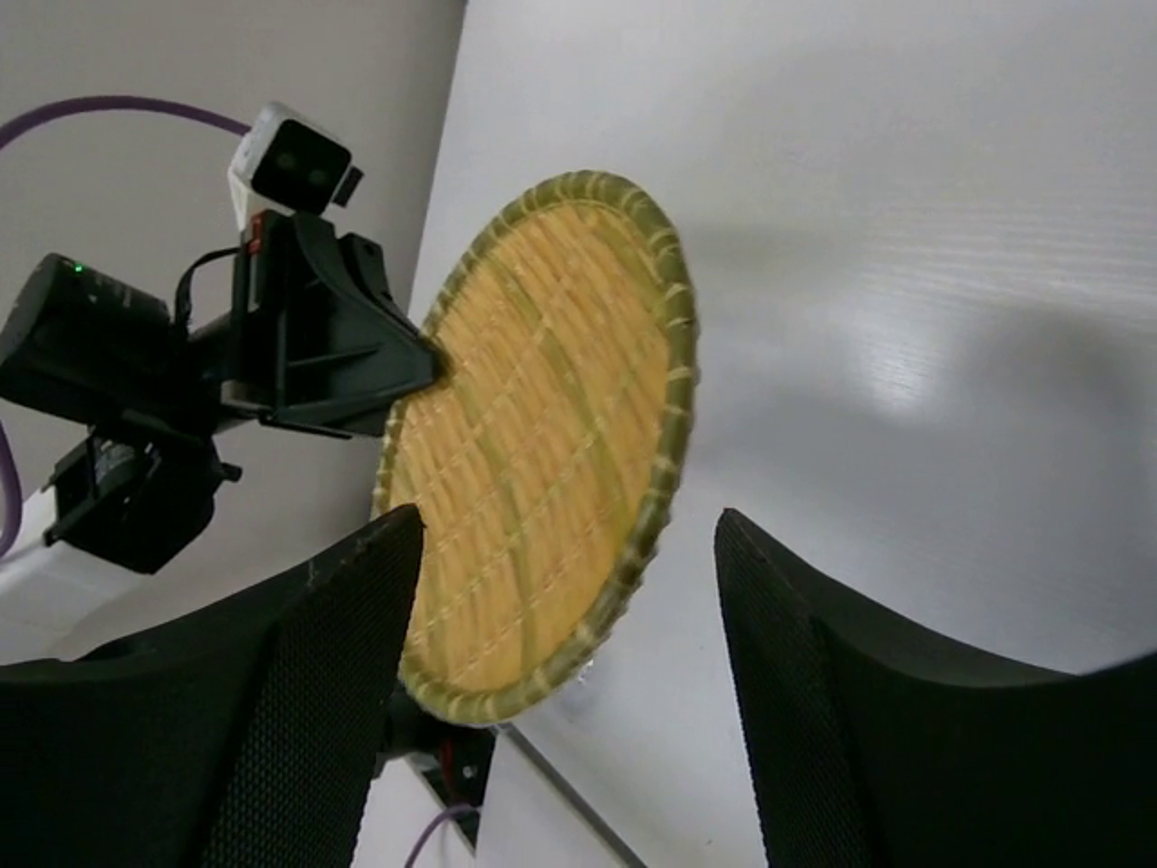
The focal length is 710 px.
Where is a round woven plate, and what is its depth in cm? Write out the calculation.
Location: (539, 462)
Opposite edges: (459, 721), (608, 174)
Apparent size = √((608 − 459)² + (721 − 174)²) = 567 px
Real size ≈ 16.6 cm
Distance from the camera = focal length × real size ÷ apparent size = 710 × 16.6 ÷ 567 = 20.8 cm
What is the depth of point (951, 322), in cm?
35.4
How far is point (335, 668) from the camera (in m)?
0.100
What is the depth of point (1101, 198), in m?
0.308
